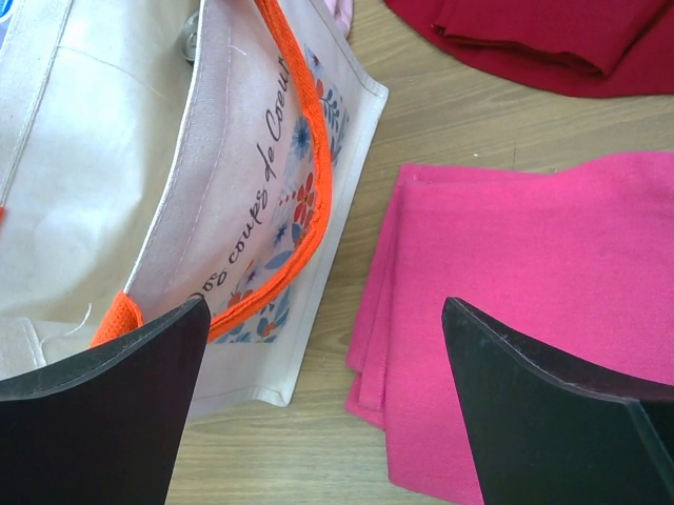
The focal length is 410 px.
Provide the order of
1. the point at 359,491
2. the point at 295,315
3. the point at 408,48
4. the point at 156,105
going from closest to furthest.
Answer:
the point at 156,105, the point at 359,491, the point at 295,315, the point at 408,48

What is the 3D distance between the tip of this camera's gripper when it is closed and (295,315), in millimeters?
263

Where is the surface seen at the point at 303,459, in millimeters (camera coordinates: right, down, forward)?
(-33, 190, 381)

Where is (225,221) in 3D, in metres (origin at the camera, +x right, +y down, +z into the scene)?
(-0.063, -0.018, 0.227)

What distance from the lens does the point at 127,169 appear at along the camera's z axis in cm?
32.5

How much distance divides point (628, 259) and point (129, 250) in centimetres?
38.8

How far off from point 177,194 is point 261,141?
7.3 cm

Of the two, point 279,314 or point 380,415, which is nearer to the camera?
point 380,415

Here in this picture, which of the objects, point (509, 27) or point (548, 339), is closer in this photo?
point (548, 339)

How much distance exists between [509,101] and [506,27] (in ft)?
0.213

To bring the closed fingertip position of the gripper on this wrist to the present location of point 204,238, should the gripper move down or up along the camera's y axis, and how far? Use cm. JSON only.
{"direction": "up", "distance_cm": 2.8}

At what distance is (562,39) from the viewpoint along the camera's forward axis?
0.351 m

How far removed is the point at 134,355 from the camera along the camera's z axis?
0.316 feet

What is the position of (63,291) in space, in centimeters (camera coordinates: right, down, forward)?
(-20.0, 2.7, 29.6)

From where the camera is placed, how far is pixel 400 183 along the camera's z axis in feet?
1.303

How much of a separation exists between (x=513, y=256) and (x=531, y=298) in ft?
0.116

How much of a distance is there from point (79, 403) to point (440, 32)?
458mm

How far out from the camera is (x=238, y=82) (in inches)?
8.58

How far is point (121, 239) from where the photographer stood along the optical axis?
327mm

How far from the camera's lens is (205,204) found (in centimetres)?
20.7

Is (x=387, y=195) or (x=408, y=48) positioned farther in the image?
(x=408, y=48)

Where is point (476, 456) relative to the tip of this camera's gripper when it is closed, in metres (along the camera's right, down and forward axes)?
(0.044, 0.037, -0.034)

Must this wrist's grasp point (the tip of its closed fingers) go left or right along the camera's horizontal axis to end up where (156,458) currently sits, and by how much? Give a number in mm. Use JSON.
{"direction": "left", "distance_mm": 42}

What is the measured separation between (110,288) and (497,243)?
12.44 inches

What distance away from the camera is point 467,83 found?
408 mm

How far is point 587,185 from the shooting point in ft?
1.065

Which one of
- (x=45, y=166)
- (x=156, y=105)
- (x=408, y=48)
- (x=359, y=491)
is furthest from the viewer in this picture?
(x=408, y=48)
